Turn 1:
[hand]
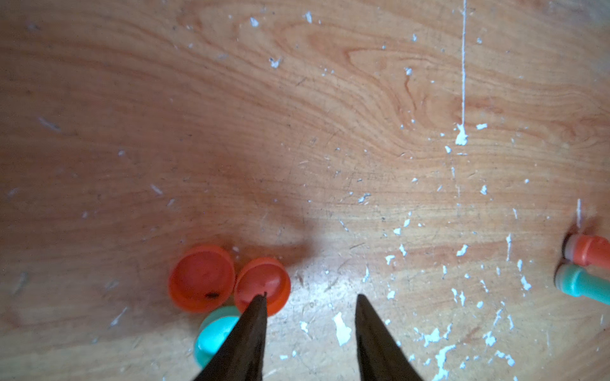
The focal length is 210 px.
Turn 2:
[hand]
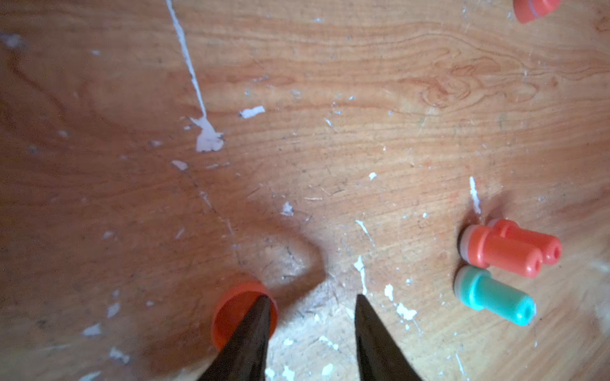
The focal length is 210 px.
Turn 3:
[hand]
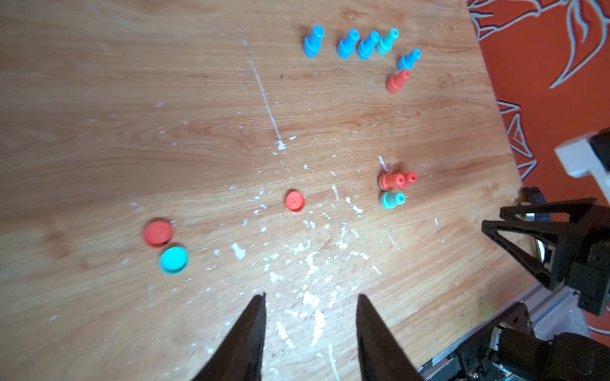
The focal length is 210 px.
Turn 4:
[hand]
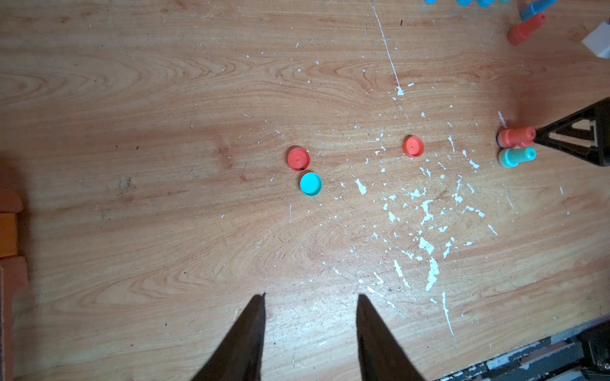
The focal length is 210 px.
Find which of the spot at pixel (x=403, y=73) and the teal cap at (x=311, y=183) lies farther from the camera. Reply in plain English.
Between the spot at pixel (x=403, y=73) and the teal cap at (x=311, y=183), the more distant from the lens is the spot at pixel (x=403, y=73).

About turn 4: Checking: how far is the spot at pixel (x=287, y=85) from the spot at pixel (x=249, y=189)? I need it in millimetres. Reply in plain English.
The segment joining the spot at pixel (x=287, y=85) and the spot at pixel (x=249, y=189) has a length of 129 millimetres.

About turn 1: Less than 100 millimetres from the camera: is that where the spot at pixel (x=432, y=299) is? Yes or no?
no

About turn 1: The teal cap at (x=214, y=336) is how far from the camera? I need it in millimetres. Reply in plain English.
The z-distance from the camera to the teal cap at (x=214, y=336) is 97 millimetres.

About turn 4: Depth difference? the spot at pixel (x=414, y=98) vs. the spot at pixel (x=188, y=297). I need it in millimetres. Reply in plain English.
How much farther the spot at pixel (x=414, y=98) is than the spot at pixel (x=188, y=297) from the camera: 79 millimetres.

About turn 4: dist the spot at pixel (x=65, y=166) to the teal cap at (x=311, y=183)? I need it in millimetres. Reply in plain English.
The spot at pixel (x=65, y=166) and the teal cap at (x=311, y=183) sit about 250 millimetres from each other.

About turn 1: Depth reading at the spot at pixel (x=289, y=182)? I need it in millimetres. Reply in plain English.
The range from the camera to the spot at pixel (x=289, y=182) is 109 millimetres.

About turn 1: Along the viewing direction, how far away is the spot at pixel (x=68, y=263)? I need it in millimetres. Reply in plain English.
Along the camera's viewing axis, the spot at pixel (x=68, y=263) is 83 millimetres out.

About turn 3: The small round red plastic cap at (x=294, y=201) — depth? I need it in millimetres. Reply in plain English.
The image puts the small round red plastic cap at (x=294, y=201) at a depth of 293 millimetres.

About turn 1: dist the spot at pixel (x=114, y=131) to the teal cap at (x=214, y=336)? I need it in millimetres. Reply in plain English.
The straight-line distance between the spot at pixel (x=114, y=131) and the teal cap at (x=214, y=336) is 92 millimetres.

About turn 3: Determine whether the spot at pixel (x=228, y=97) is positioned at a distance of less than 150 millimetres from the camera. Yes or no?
no

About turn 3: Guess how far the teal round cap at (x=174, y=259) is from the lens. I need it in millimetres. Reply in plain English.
The z-distance from the camera to the teal round cap at (x=174, y=259) is 231 millimetres.

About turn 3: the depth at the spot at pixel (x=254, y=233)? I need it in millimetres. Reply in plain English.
The z-distance from the camera to the spot at pixel (x=254, y=233) is 269 millimetres.

